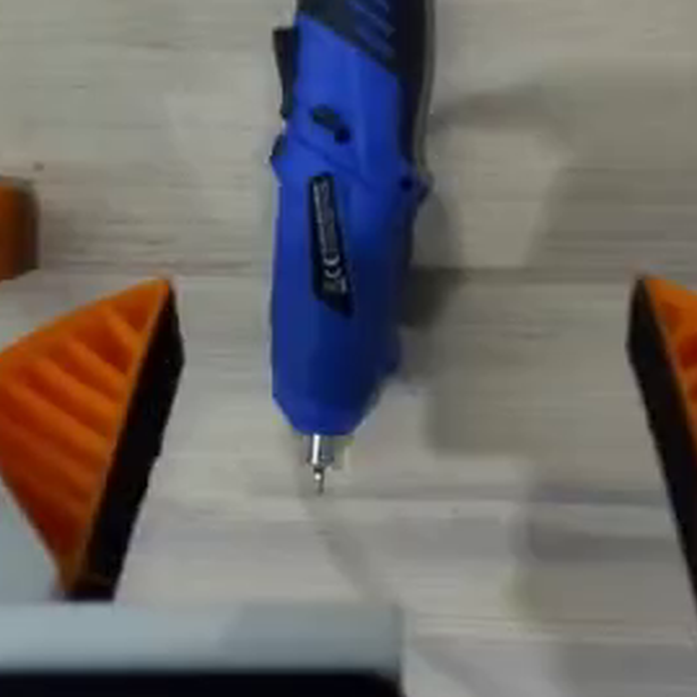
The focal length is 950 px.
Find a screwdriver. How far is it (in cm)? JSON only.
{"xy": [345, 167], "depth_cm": 33.5}
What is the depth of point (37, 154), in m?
0.383
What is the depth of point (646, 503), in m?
0.379
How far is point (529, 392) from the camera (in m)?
0.378
